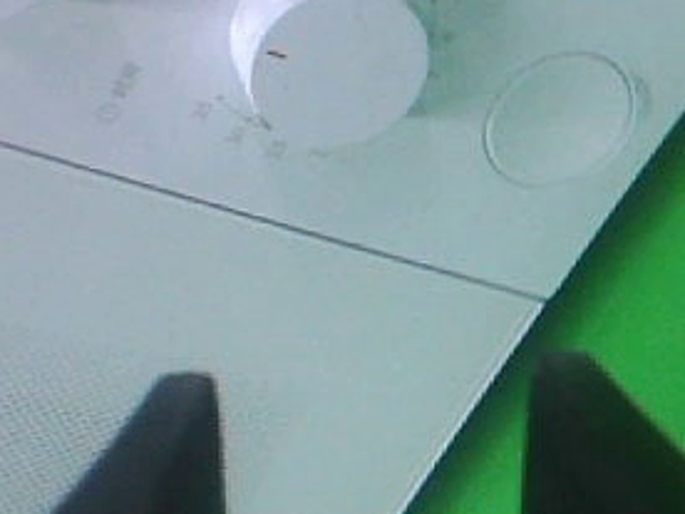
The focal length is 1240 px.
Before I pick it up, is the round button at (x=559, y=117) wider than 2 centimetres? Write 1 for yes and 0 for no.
1
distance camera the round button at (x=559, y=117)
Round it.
Around 11 inches.
